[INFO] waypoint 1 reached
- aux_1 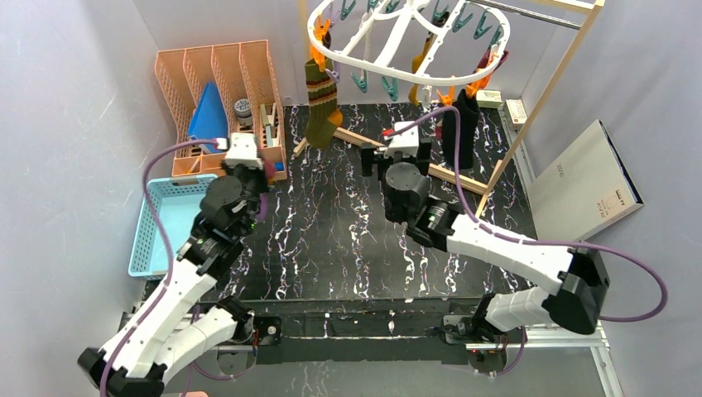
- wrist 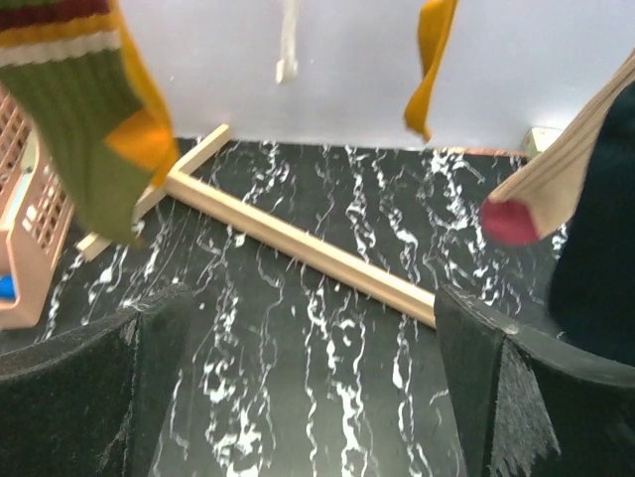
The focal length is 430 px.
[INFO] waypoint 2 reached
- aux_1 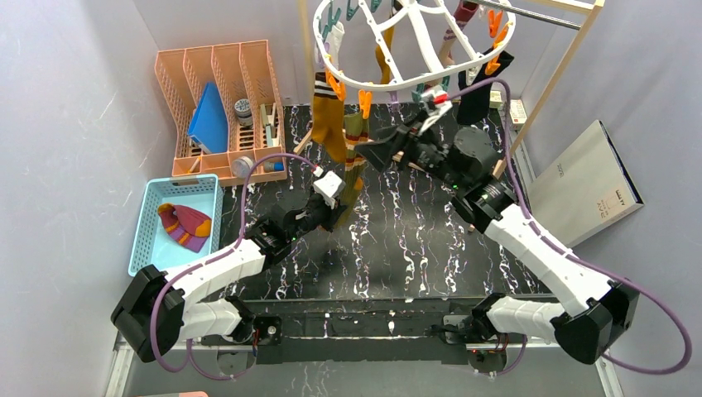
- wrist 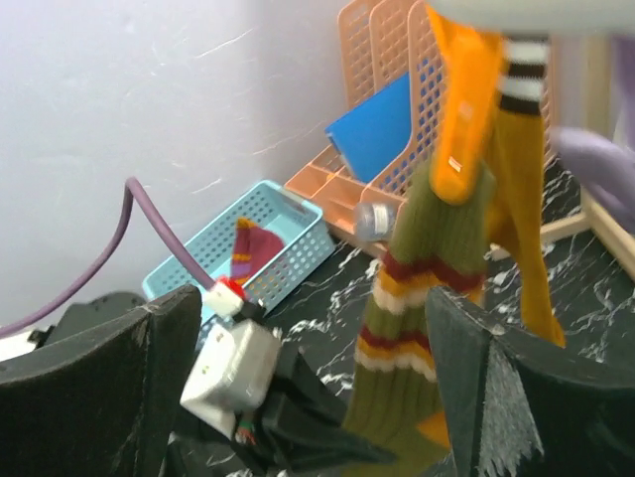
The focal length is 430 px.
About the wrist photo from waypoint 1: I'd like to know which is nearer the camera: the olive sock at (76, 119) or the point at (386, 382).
The olive sock at (76, 119).
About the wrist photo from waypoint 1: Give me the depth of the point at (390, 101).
633 millimetres.
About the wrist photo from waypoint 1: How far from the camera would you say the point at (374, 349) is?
464 millimetres.
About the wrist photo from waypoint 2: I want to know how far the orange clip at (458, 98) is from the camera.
163 millimetres.
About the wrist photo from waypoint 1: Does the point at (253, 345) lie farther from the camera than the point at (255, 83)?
No.
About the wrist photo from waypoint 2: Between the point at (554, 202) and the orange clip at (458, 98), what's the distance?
539 millimetres.
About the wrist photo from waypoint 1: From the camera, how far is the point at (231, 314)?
483 millimetres.
